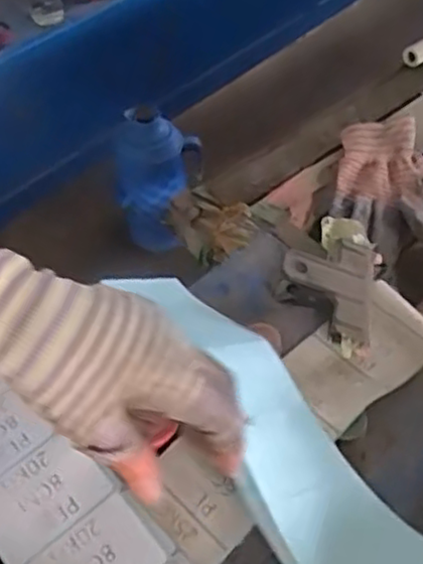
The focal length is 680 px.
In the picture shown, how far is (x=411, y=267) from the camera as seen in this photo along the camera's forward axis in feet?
2.23

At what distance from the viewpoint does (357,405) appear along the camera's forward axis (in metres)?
0.45

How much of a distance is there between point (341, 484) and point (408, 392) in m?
0.09

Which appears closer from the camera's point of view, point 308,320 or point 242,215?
point 308,320

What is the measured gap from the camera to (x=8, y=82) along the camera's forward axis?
63.09 inches

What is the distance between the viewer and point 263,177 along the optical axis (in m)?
0.80

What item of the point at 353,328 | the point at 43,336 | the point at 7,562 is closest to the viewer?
the point at 43,336

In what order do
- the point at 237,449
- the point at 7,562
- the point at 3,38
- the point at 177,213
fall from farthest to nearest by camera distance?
the point at 3,38
the point at 177,213
the point at 7,562
the point at 237,449

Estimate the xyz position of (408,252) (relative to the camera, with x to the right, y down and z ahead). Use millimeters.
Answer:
(193, -29, 667)

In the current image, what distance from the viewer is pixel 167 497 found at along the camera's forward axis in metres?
0.42

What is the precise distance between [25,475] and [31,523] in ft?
0.09

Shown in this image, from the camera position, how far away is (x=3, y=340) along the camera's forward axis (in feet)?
1.03

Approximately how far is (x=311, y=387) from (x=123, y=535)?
0.516 ft

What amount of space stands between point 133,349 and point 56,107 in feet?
4.63

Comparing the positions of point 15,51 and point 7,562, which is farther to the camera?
point 15,51

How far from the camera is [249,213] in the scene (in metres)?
0.69

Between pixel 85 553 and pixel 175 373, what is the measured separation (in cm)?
14.8

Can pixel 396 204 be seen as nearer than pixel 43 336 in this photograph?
No

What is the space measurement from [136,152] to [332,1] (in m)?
1.02

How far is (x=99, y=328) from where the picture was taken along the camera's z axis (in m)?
0.32

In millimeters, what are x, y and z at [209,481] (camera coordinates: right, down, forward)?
(-1, 120, 422)

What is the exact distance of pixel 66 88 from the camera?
1.60 m

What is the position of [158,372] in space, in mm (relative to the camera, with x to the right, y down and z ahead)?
(-24, 42, 321)
